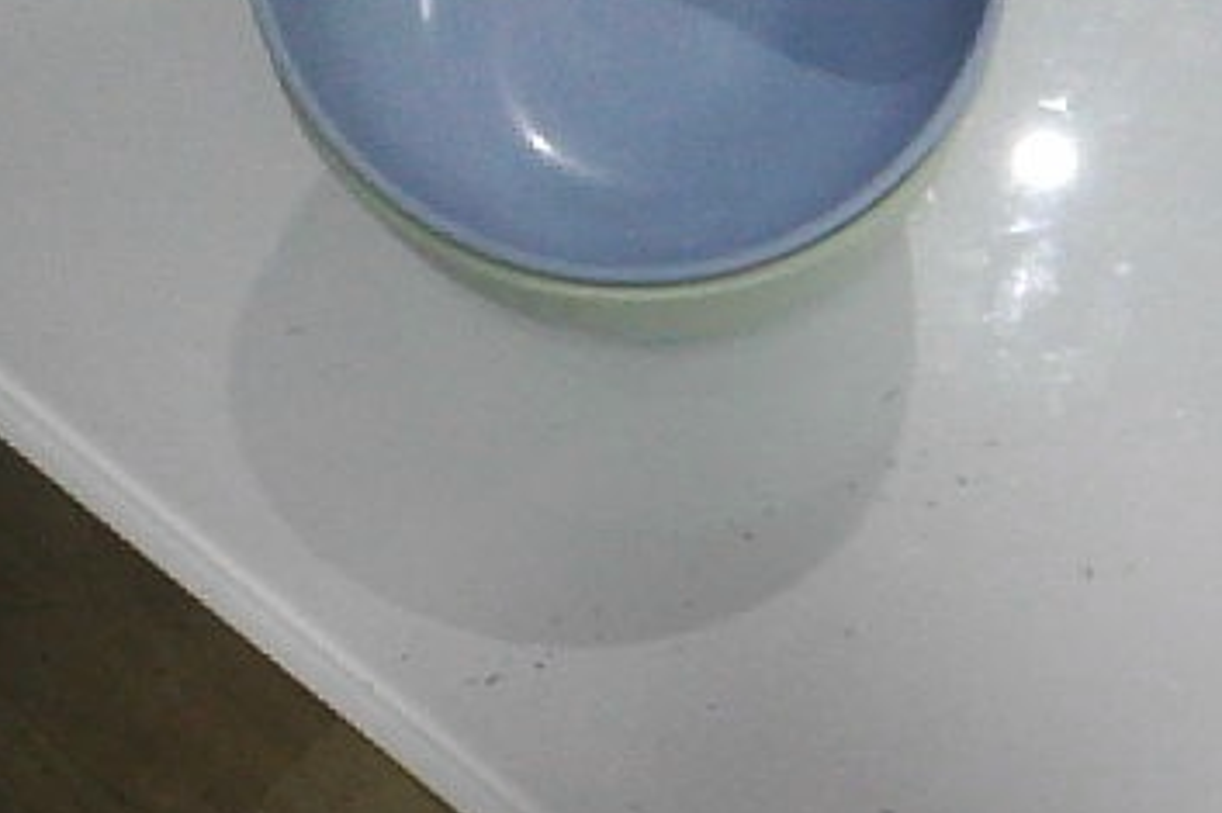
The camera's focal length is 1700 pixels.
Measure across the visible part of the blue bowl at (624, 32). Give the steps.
Real span: about 12.7 cm
Opposite edges: (264, 34), (988, 34)
Apparent span = 988 - 264 = 724 px
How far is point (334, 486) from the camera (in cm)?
34.5
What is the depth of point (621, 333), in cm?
31.8
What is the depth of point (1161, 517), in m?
0.349
